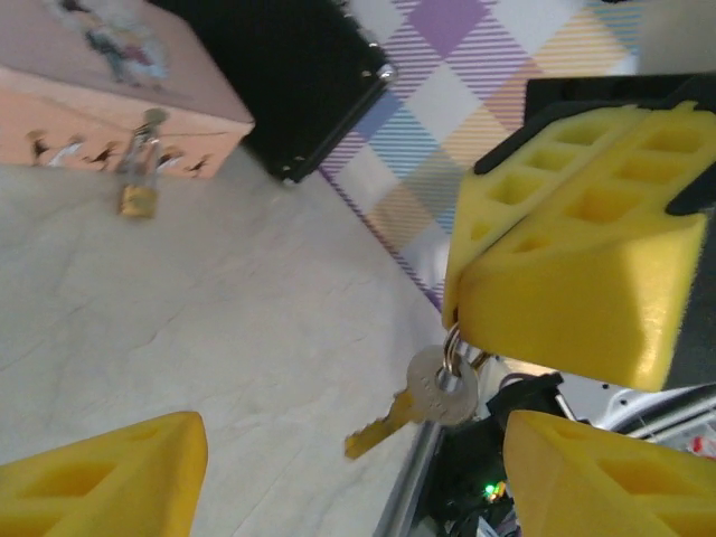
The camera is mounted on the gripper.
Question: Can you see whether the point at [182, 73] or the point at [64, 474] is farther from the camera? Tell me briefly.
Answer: Looks like the point at [182, 73].

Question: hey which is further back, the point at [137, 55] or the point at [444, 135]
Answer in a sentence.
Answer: The point at [444, 135] is farther.

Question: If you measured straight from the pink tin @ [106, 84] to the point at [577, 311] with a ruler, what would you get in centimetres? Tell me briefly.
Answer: Roughly 38.3 centimeters.

